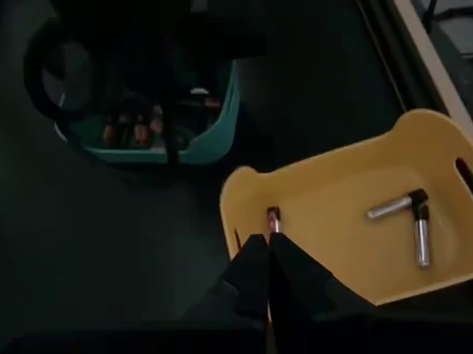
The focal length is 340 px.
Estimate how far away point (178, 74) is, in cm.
23.1
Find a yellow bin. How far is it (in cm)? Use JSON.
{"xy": [323, 190], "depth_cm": 27.3}
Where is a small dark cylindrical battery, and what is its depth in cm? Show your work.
Position in the image: (421, 214)
Opposite edges: (420, 204), (423, 268)
Span in pixels = √((423 − 420)² + (268 − 204)²) = 64 px
Physical span ≈ 4.4 cm
Depth = focal length × physical span ÷ span in pixels = 340 × 4.4 ÷ 64 = 23.4 cm
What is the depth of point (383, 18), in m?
0.309
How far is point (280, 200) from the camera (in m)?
0.272
